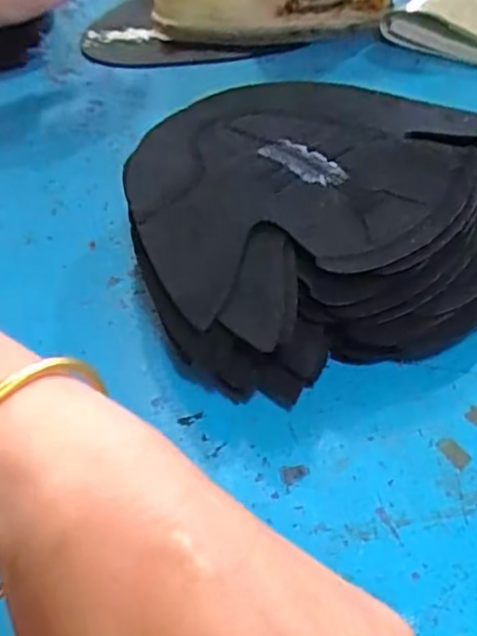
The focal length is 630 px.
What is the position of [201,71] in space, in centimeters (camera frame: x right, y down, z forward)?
(-3.0, -20.0, 53.1)

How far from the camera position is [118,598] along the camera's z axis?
0.10 meters

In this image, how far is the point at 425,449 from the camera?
257 mm

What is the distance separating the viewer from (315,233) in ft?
0.92

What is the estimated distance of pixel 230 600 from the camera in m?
0.11

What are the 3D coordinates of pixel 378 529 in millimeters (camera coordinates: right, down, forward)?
(53, 80, 234)

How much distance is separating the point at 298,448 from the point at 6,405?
0.16 metres

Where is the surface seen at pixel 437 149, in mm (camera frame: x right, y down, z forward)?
(95, -80, 307)

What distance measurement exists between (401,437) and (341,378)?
0.125 ft

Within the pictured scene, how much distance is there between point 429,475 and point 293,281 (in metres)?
0.10

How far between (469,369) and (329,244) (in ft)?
0.28

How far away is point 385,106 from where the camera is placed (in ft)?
1.14

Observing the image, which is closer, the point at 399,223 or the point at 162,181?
the point at 399,223

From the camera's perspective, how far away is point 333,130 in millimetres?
331

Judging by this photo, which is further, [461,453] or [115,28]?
[115,28]

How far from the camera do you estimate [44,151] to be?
0.45 metres

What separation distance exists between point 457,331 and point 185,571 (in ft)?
0.70

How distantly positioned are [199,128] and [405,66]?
0.759 feet

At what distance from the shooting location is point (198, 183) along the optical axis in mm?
316

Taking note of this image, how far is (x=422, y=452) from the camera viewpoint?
0.26 m

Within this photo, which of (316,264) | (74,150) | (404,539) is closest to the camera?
(404,539)

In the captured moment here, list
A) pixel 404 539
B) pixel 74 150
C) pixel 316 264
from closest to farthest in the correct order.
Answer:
pixel 404 539 → pixel 316 264 → pixel 74 150
